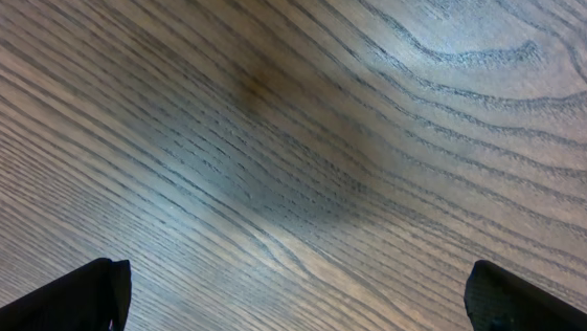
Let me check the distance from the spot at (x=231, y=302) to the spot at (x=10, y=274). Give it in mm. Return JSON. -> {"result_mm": 125}
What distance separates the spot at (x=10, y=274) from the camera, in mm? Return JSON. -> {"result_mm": 184}
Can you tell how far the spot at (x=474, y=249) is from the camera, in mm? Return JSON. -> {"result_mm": 161}
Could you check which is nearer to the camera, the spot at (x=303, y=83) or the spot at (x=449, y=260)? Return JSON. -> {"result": "spot at (x=303, y=83)"}
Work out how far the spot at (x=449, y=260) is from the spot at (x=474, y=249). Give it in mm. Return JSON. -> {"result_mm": 12}
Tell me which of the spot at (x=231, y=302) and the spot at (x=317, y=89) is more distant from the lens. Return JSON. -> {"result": "spot at (x=231, y=302)"}
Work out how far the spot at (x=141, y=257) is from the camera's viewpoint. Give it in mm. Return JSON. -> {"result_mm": 173}
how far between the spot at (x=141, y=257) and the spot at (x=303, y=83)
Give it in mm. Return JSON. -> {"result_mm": 121}
